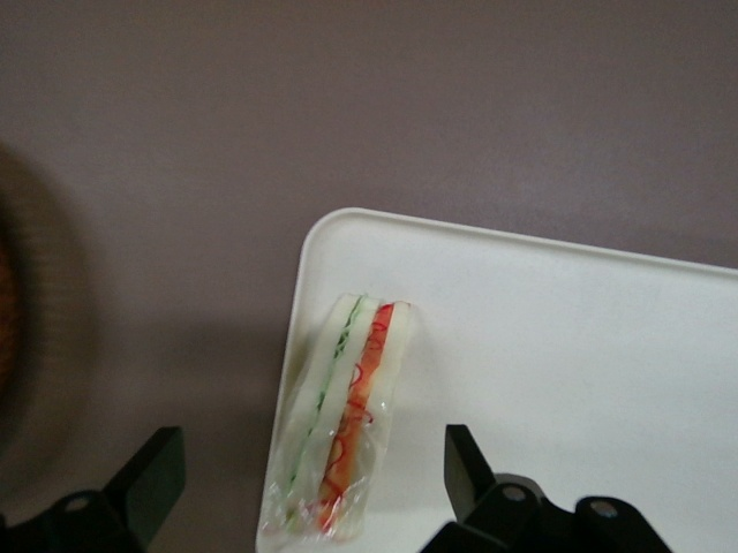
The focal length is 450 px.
(1) Of the two, point (449, 467) and the sandwich at (340, 426), which one is farther back?
Solution: The sandwich at (340, 426) is more distant.
(2) In this photo, does point (31, 31) lie less than 20 cm from the point the shot was taken from? (yes/no)
Solution: no
(3) Need to know the nearer one: point (262, 139) or point (331, 484).
Solution: Point (331, 484) is closer to the camera.
(4) Estimate depth: point (492, 466).
Solution: That's 29.6 cm.
(5) depth from camera for point (616, 470)
Solution: 28.9 cm, roughly.
(6) distance camera point (490, 237)
Solution: I'd estimate 29.4 cm.
(7) Work out how far point (262, 139) is from the sandwich at (340, 426).
Solution: approx 19.8 cm
